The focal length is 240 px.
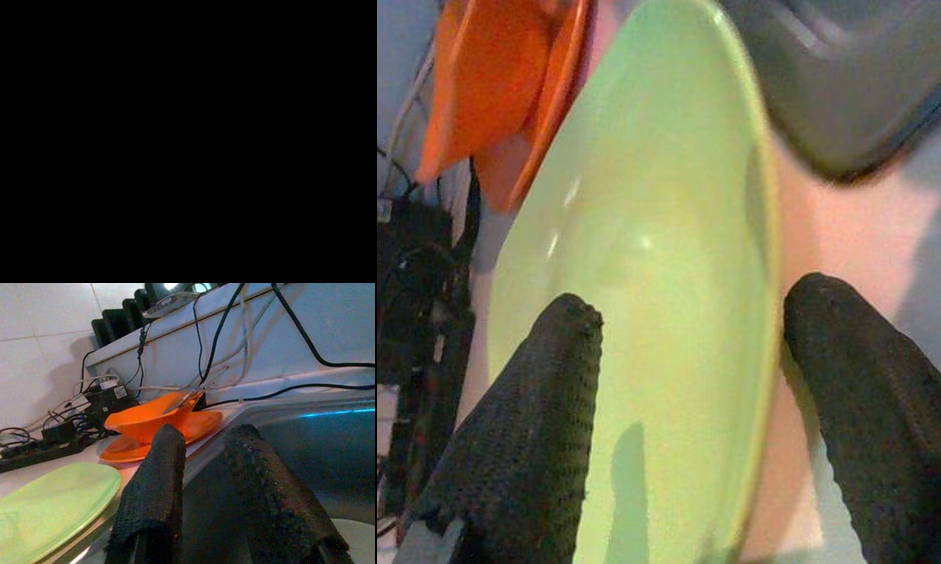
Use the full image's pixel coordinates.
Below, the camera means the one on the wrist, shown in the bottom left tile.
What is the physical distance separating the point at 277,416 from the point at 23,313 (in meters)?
0.820

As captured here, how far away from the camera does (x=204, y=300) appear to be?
1.544 ft

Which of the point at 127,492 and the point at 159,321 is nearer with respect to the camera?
the point at 127,492

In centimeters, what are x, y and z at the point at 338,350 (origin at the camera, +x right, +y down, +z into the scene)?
(24.7, -11.7, 37.7)

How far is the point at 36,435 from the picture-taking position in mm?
722

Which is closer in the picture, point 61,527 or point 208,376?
point 61,527

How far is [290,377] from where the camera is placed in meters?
0.445

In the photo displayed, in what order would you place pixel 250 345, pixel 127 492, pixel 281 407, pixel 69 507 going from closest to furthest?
pixel 127 492 → pixel 69 507 → pixel 281 407 → pixel 250 345

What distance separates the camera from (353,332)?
0.355 meters

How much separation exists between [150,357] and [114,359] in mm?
170

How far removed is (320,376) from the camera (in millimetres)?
406

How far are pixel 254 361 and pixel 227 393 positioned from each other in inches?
3.72

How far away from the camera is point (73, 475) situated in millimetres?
376

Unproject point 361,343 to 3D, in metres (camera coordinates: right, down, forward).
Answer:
(0.267, -0.121, 0.356)

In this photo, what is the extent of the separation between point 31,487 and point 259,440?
41.0 cm

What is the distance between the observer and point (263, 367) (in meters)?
0.471

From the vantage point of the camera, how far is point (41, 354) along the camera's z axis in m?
0.756
